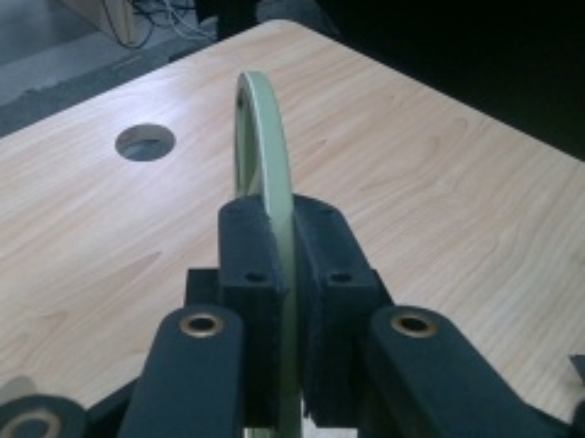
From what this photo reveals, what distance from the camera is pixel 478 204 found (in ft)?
1.356

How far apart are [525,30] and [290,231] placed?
1067 millimetres

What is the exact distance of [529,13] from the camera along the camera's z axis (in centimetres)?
99.7

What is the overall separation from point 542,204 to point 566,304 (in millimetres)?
90

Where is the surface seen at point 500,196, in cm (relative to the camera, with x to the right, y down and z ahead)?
(15.3, -1.7, 42.1)

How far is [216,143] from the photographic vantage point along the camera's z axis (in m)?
0.436

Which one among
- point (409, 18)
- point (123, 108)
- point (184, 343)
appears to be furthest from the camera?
point (409, 18)

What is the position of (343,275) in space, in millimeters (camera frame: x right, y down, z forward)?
(7, 9, 83)

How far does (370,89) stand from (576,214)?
0.656 feet

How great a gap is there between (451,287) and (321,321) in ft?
0.966

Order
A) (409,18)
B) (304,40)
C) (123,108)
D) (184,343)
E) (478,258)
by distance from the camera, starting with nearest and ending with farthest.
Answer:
(184,343), (478,258), (123,108), (304,40), (409,18)

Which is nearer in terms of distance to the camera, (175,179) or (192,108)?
(175,179)

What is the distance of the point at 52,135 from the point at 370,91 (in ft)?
0.948

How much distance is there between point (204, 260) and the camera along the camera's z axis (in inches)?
13.82

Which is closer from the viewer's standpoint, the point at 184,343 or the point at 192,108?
the point at 184,343

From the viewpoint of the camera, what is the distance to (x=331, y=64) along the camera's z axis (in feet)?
1.749

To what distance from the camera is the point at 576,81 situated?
38.84 inches

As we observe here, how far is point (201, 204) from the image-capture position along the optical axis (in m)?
0.386

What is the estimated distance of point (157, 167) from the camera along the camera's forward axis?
409 millimetres

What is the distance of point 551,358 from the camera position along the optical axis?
331mm

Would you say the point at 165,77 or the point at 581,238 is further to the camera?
the point at 165,77

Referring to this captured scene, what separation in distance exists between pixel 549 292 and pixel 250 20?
1.334 meters

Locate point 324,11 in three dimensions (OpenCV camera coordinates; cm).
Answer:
(8.5, -58.3, 150.0)
